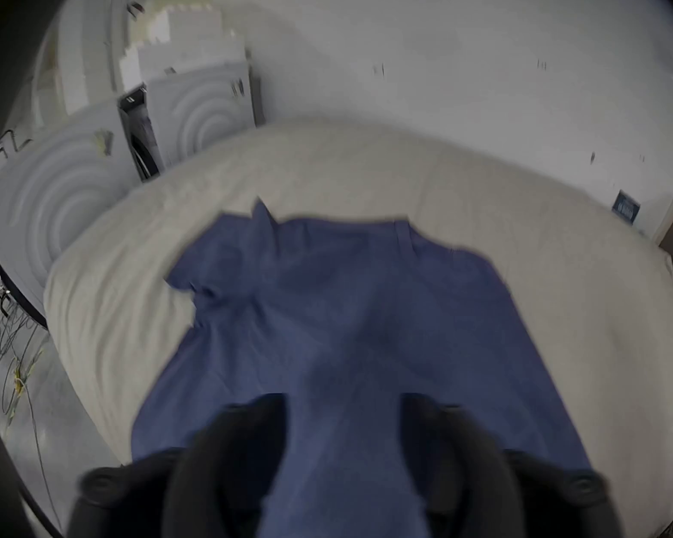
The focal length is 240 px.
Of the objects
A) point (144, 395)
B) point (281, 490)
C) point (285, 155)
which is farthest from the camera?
point (285, 155)

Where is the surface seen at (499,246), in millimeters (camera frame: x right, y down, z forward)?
(259, -41, 332)

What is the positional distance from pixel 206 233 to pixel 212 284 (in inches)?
5.42

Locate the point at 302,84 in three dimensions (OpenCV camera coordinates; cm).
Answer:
(-17.1, -89.9, 96.2)

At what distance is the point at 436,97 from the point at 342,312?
0.999 meters

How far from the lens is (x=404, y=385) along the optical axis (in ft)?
0.652

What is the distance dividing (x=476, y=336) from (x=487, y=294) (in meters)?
0.069

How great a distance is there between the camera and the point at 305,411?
18.4 cm

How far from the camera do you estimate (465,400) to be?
0.183m

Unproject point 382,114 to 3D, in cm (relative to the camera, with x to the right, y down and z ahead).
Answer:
(19.5, -68.5, 93.2)

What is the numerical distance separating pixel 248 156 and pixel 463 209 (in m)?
0.558

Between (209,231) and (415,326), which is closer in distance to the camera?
(415,326)

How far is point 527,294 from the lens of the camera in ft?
0.872

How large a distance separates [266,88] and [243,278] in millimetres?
1256

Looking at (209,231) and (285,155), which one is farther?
(285,155)

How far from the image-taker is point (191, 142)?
2.552 ft

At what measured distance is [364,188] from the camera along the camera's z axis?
0.449 metres

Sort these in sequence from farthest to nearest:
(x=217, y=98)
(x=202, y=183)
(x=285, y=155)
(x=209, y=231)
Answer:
(x=217, y=98)
(x=285, y=155)
(x=202, y=183)
(x=209, y=231)

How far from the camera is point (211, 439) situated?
59 mm

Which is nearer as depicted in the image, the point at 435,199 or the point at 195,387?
the point at 195,387

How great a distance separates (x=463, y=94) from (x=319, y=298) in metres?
1.005

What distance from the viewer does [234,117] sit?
932 millimetres

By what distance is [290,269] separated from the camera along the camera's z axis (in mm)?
286
